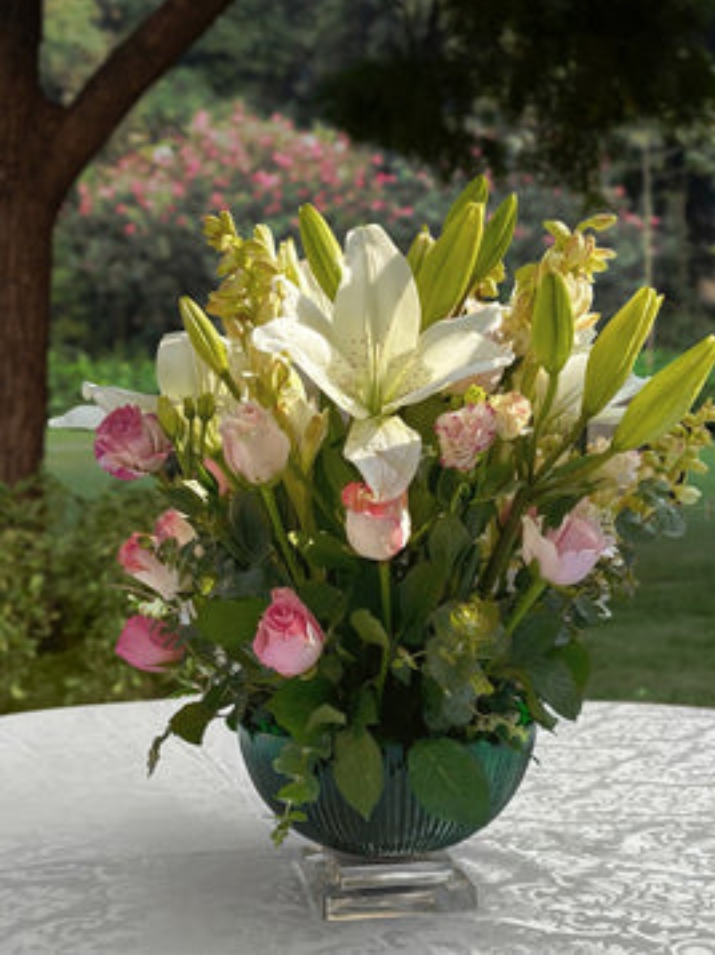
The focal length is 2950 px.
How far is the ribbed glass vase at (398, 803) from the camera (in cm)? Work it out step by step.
Opposite edges: (239, 751), (533, 755)
Actual span ≈ 20.9 cm
Span in pixels = √((533 - 239)² + (755 - 751)²) = 294 px
Distance from the camera = focal length × actual span / span in pixels = 2950 × 20.9 / 294 = 209.7 cm
